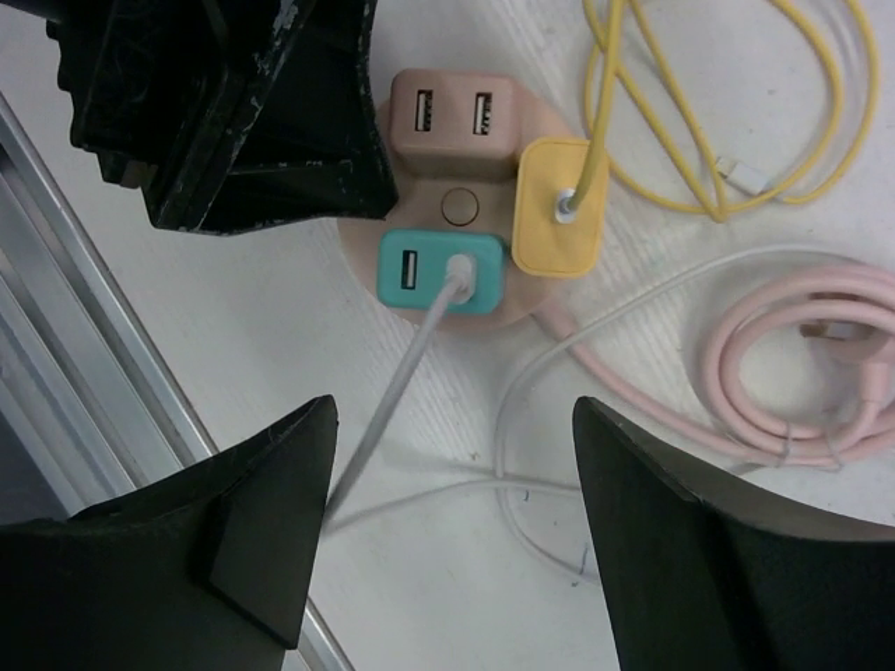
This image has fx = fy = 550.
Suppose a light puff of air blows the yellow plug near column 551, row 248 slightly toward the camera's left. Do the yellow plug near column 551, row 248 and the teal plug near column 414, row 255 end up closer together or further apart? closer together
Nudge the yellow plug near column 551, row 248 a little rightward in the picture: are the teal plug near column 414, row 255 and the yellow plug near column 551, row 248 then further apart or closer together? further apart
